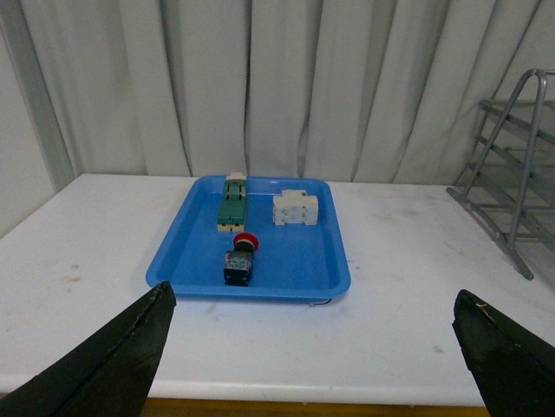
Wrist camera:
The Euclidean distance from the gripper fingertips to the blue tray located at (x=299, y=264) is 16.4 inches.
